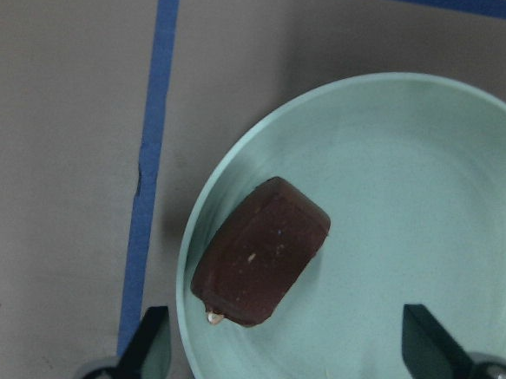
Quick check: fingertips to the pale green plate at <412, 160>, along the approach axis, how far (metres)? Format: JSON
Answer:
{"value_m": 0.049}
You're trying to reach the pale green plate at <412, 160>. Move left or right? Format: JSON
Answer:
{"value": "right"}
